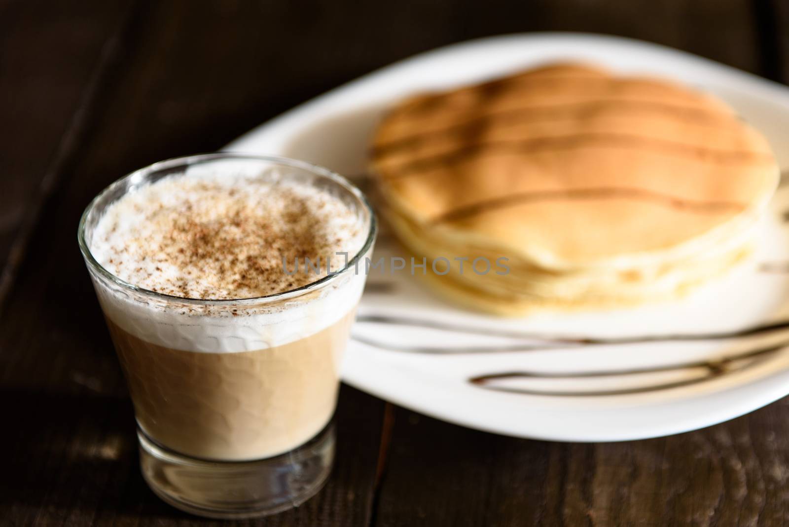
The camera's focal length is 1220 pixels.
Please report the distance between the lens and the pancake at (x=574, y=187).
42.5 cm
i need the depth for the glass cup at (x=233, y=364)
31.9 cm
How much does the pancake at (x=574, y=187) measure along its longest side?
14.0 cm
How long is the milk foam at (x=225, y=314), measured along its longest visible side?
7.1 cm
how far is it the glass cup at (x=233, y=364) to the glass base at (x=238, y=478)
4.3 cm
